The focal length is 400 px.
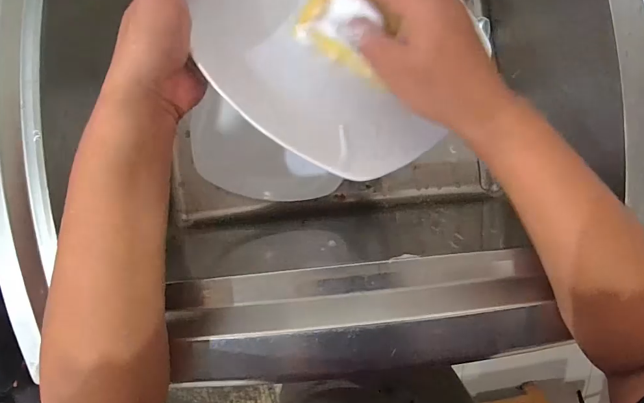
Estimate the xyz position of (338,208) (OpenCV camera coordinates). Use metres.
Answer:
(0.023, 0.010, 0.560)

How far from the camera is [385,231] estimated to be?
1.840ft

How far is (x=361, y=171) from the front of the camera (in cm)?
25.6

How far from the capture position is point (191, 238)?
563 millimetres

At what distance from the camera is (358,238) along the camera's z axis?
21.98 inches

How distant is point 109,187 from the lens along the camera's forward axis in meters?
0.208

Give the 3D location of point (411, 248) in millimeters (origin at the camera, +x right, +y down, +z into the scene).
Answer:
(128, 66, 563)

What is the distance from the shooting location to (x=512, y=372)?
3.910ft

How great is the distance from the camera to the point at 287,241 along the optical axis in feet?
1.822

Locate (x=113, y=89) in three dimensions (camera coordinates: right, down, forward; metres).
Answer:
(-0.116, -0.066, 0.196)

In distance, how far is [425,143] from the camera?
28.4 cm

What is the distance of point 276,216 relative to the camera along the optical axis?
558 mm
